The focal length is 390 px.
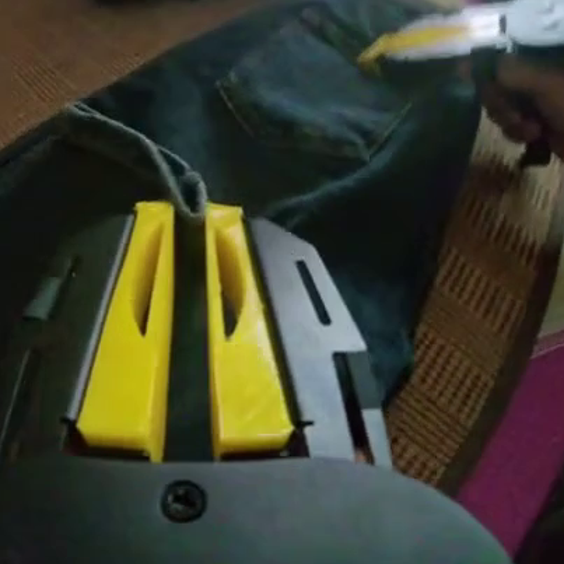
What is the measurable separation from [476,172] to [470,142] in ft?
0.100

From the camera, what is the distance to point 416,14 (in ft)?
1.418

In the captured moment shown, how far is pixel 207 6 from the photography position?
1.358 feet

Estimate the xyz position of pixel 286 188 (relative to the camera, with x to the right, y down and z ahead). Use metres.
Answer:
(0.004, -0.072, 0.302)

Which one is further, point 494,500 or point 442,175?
point 442,175

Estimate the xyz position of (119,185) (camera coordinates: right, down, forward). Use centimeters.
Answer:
(-11.9, -6.9, 27.0)

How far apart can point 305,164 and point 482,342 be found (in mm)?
198

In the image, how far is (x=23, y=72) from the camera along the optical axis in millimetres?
330

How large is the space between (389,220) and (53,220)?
253 mm

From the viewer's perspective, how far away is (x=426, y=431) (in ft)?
0.868

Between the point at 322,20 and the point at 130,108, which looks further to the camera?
the point at 322,20

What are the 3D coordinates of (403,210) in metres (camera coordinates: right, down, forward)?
(0.098, -0.053, 0.310)

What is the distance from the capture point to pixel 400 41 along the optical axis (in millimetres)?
351

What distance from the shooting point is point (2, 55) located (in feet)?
1.102

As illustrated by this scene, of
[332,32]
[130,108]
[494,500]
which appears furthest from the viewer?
[332,32]

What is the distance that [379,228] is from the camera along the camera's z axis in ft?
0.979

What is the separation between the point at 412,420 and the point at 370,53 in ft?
1.126

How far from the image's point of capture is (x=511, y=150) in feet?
1.291

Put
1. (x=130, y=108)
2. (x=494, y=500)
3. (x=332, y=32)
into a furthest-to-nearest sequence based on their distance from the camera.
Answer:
(x=332, y=32) > (x=130, y=108) > (x=494, y=500)

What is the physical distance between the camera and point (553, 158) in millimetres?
403

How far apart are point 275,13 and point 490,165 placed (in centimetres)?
29.4

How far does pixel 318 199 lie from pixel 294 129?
0.242ft

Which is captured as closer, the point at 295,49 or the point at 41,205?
the point at 41,205
